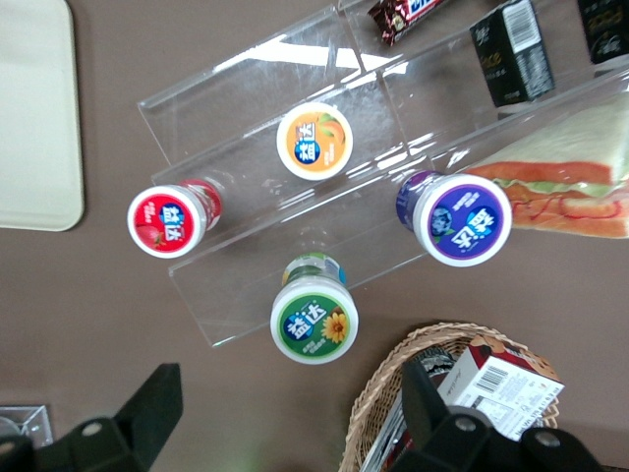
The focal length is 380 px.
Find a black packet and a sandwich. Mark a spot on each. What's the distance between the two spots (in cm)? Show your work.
Black packet: at (507, 39), depth ≈ 28.5 cm
Sandwich: at (562, 176), depth ≈ 21.7 cm
Difference in the image plane ≈ 11.5 cm
Depth difference = 28.5 - 21.7 = 6.8 cm
Straight-line distance = √(difference in the image plane² + depth difference²) = √(11.5² + 6.8²) = 13.4 cm
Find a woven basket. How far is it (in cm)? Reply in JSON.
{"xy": [453, 336], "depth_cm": 42.4}
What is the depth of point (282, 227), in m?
0.31
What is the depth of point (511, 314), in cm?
48.4
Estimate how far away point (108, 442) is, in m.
0.09
